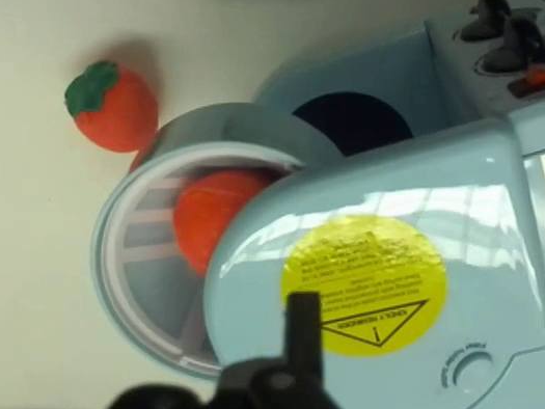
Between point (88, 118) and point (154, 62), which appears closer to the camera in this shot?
point (88, 118)

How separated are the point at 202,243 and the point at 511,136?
0.421 ft

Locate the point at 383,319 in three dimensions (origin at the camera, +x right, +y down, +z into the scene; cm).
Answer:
(4.4, 4.6, 30.1)

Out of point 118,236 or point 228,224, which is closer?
point 228,224

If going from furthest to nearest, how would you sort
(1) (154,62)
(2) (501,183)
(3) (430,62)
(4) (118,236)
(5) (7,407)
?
(5) (7,407) > (1) (154,62) > (3) (430,62) > (4) (118,236) > (2) (501,183)

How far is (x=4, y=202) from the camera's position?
0.522 meters

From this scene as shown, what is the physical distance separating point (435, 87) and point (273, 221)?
0.619 feet

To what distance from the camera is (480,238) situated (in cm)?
28.4

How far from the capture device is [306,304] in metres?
0.155

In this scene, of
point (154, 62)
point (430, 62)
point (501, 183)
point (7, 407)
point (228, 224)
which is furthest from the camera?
point (7, 407)

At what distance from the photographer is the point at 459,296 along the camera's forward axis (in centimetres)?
29.4

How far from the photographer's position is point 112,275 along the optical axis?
0.326 meters

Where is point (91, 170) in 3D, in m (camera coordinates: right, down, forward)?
(-0.118, -0.022, 0.507)

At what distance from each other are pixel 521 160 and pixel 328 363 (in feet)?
0.369

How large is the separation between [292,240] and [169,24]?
223 mm

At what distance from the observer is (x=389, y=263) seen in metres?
0.290

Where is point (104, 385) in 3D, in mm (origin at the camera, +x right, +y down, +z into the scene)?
(-129, 139, 584)

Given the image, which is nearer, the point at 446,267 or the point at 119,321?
the point at 446,267

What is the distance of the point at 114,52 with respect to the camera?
473 mm

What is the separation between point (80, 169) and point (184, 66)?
0.330 ft

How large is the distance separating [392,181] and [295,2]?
0.691ft

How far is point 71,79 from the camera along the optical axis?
0.482 metres

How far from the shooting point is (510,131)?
0.272 metres
